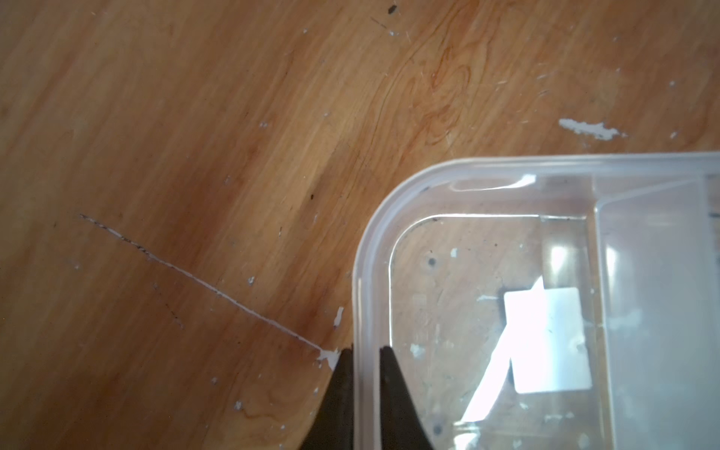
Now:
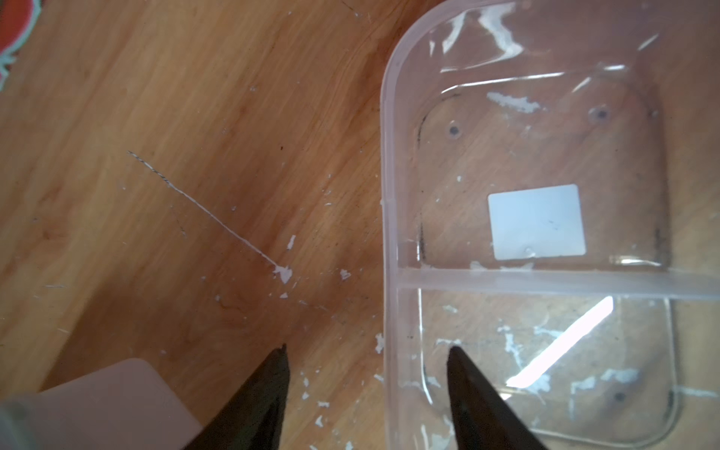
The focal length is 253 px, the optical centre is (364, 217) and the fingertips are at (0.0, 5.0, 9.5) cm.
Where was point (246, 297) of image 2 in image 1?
[281, 398]
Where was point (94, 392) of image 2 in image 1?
out of view
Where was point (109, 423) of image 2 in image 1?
out of view
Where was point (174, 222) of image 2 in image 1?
[162, 307]
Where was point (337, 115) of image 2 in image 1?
[382, 153]
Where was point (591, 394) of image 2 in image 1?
out of view
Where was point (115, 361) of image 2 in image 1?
out of view
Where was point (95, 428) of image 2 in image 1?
out of view
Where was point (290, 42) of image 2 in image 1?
[309, 66]
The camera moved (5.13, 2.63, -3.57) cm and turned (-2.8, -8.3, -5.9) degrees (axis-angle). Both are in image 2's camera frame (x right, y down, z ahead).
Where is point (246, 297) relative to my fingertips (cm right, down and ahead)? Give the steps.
In image 1: (281, 398)
Lens distortion: small
Corrected for the turn = (281, 398) rotated by (2.8, 8.3, 5.9) degrees = (306, 366)
Disparity in y = 366 - 297 = 69 px
Pixels from centre = 366 - 217 = 149 px
Depth = (focal length * move down - pixels from centre * move ahead) / disparity = (253 * 2.63 - 149 * (-3.57)) / 69 = (665.39 - (-531.93)) / 69 = 1197.32 / 69 = 17.4 cm
Right of the camera ~ -8.1 cm
Down from the camera ~ 5.2 cm
Offset = (right, down, depth) - fingertips = (-8.1, 5.2, 17.4) - (0.0, 5.0, 9.5) = (-8.1, 0.2, 7.9) cm
Is that point where the fingertips would close? no
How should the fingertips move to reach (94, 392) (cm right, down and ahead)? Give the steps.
In image 1: out of view, so can't triangulate
Estimated depth ~ 15.6 cm
Right of the camera ~ -16.7 cm
Down from the camera ~ 10.1 cm
Offset = (right, down, depth) - fingertips = (-16.7, 10.1, 15.6) - (0.0, 5.0, 9.5) = (-16.7, 5.1, 6.1) cm
Is that point where the fingertips would close? no
